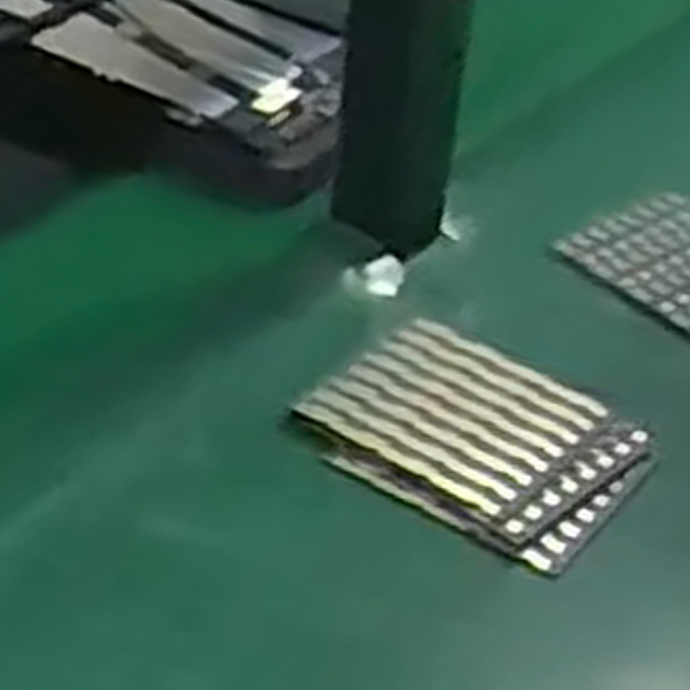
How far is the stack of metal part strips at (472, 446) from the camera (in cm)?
67.9
